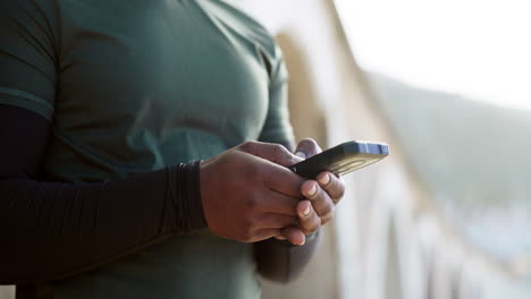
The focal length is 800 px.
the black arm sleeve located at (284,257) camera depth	47 inches
